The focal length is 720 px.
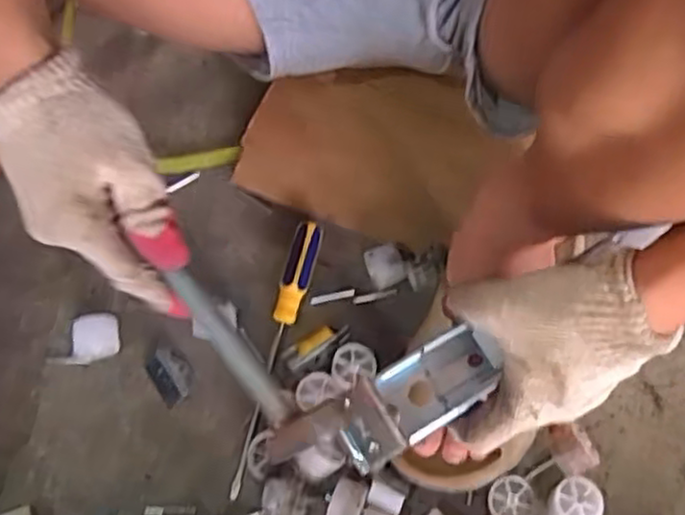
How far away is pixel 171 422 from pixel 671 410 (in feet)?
1.309

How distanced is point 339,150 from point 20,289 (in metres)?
0.301

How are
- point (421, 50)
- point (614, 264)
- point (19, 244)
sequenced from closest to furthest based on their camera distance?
1. point (614, 264)
2. point (421, 50)
3. point (19, 244)

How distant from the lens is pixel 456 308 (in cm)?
41.3

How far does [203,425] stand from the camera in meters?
0.576

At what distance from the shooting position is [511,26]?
40.6 cm

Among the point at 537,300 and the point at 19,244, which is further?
the point at 19,244

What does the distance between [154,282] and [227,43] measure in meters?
0.304

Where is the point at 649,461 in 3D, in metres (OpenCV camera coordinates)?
(0.238, 0.158, 0.553)

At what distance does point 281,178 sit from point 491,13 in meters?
0.262

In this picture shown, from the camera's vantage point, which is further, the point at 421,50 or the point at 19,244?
the point at 19,244

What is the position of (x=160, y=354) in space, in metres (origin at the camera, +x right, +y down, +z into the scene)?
(-0.148, 0.078, 0.589)

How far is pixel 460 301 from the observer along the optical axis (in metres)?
0.411

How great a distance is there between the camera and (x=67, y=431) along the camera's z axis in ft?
1.901

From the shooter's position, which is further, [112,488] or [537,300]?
[112,488]

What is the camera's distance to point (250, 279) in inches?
24.59

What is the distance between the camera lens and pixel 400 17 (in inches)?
19.93

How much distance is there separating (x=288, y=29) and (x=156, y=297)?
254 millimetres

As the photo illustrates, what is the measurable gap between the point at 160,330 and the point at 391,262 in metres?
0.204

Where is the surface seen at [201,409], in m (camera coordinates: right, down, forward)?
(-0.113, 0.122, 0.580)

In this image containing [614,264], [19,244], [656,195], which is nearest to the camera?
[656,195]

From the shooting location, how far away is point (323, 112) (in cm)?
66.0

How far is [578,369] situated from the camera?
37.2 centimetres
